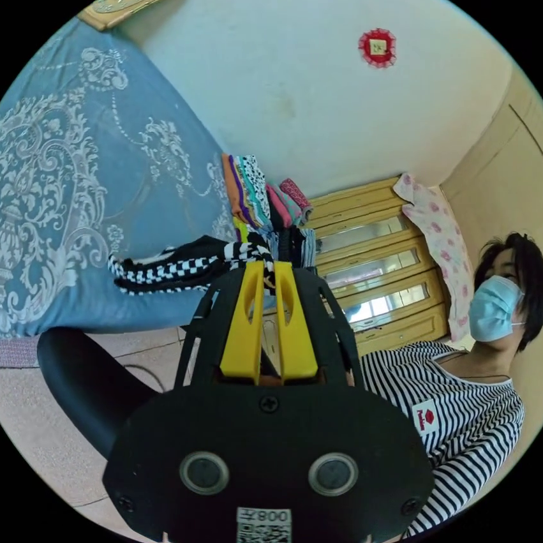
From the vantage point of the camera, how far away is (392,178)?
243.7cm

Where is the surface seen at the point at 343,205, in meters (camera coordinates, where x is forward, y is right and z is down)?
(2.757, 1.214, -1.108)

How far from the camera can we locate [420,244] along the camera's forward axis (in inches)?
95.93

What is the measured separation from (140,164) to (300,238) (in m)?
1.86

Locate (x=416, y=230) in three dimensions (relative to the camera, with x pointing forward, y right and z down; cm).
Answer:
(244.4, 248.7, -68.7)

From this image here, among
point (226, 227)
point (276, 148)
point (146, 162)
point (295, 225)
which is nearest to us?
point (146, 162)

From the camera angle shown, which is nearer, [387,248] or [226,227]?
[226,227]

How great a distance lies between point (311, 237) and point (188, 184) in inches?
60.45

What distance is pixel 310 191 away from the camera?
2.78 m

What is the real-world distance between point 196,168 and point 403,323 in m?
3.31

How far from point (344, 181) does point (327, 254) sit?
1260mm

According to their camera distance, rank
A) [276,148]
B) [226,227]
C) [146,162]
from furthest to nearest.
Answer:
[276,148] → [226,227] → [146,162]

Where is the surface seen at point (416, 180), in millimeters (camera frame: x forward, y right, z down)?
(2398, 2666, -1641)

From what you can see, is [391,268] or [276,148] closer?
[276,148]

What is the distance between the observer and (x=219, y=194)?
1.40 meters

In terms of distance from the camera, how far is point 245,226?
160.3 cm

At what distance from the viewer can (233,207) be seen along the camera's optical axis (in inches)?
60.45

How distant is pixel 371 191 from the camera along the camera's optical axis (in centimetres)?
263.2

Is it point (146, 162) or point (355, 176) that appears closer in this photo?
point (146, 162)

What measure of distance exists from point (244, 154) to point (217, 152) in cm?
45.7

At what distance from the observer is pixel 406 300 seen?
7.939ft

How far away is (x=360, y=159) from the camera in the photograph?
2.16 meters

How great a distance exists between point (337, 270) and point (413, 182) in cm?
216.0
